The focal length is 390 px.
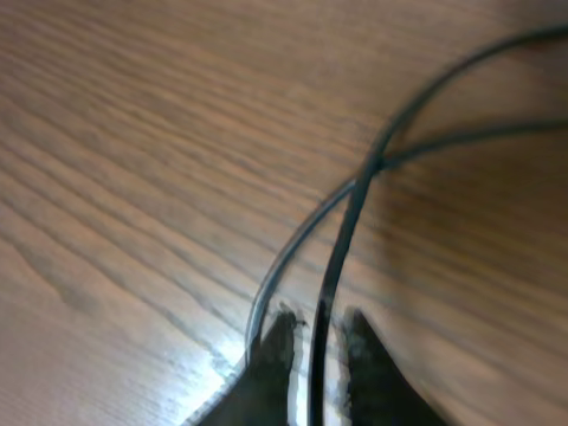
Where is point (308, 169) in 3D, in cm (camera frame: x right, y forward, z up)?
(1.1, 16.5, 1.9)

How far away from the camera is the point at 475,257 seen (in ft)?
0.481

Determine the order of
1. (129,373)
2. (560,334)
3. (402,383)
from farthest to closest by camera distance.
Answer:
(129,373) > (560,334) > (402,383)

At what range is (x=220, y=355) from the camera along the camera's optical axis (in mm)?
169

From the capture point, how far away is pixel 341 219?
0.525 feet

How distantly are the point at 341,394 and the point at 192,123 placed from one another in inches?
5.28

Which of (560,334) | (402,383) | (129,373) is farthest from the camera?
(129,373)

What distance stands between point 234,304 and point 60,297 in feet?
0.284

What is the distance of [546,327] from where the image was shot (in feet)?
0.457

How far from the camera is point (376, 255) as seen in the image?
15.6 centimetres

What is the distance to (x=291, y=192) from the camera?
6.53 inches

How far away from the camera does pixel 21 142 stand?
7.85 inches

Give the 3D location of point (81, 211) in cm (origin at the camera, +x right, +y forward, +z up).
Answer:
(-9.6, 18.9, 0.1)

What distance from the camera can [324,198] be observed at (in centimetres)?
16.2

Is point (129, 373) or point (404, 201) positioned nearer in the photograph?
point (404, 201)

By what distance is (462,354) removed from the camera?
0.146 metres

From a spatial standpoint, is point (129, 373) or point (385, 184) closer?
point (385, 184)

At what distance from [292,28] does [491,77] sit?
87mm

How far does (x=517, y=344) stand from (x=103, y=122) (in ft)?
0.674

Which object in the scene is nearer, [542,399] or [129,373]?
[542,399]

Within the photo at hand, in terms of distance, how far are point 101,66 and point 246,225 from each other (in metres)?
0.107

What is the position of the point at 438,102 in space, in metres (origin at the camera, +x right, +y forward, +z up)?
(0.064, 0.153, 0.046)

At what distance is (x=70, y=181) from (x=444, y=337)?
18.3cm
